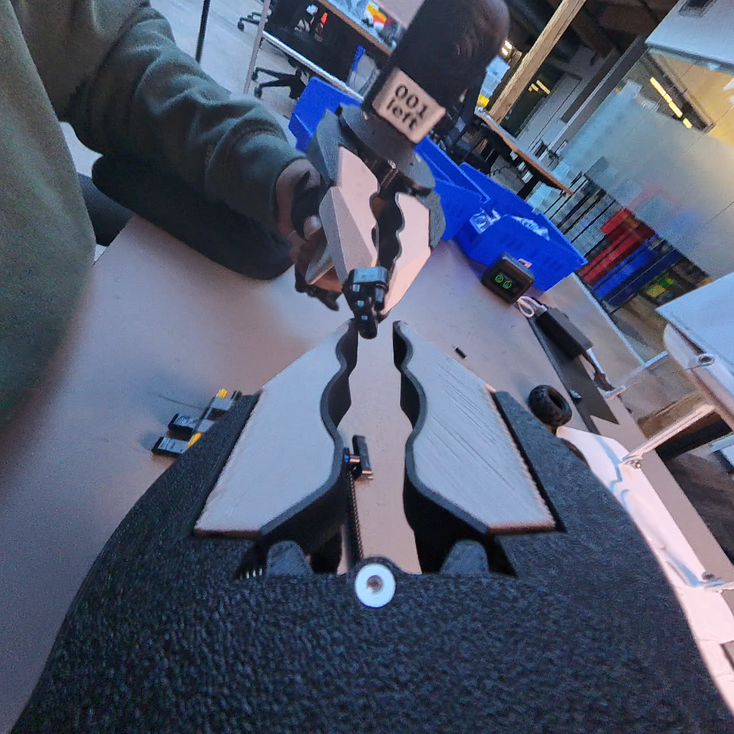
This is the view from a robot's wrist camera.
(1) Estimate the distance that separates the spot at (x=670, y=271) and the spot at (x=134, y=189). (in centimetres)
Solution: 543.1 cm.
(2) Distance of the spot at (x=371, y=184) relative to the spot at (x=64, y=341)? (in centimetres)
Solution: 20.1 cm.
(3) Can you tell me which is farther away, the spot at (x=73, y=685) or the spot at (x=134, y=189)?
Solution: The spot at (x=134, y=189).
(4) Can you tell how far the spot at (x=190, y=46) is from the camera? (in centimetres)
Solution: 256.7 cm.
(5) I'd like the distance from the camera to the spot at (x=371, y=184). (in centimetres)
Solution: 18.7 cm.
(6) Give the depth of the spot at (x=402, y=538) relative to the camera. (in centimetres)
Solution: 24.1 cm.
(7) Please determine how far apart the spot at (x=190, y=46) and the spot at (x=73, y=685) are. (in centimetres)
Solution: 369.3 cm.
